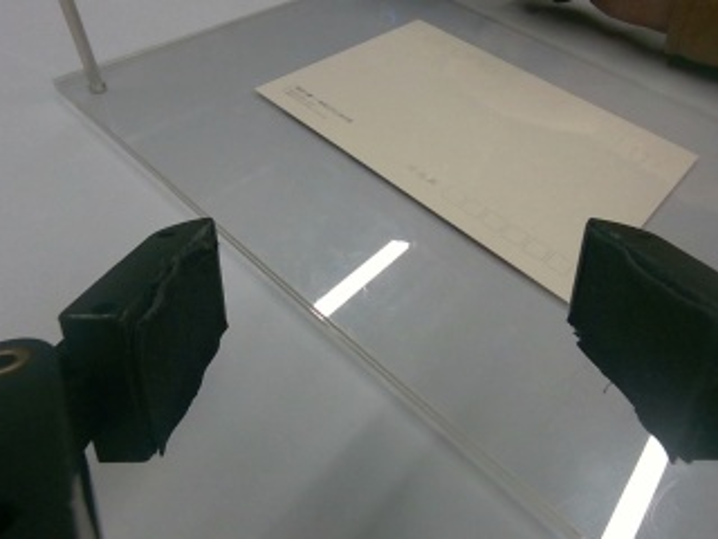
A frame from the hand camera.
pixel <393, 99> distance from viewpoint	25.4 centimetres
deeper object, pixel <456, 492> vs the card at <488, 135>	the card at <488, 135>
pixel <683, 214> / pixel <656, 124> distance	7.2 centimetres
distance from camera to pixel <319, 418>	14.3 centimetres
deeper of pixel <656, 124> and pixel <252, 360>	pixel <656, 124>
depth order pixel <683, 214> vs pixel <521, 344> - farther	pixel <683, 214>
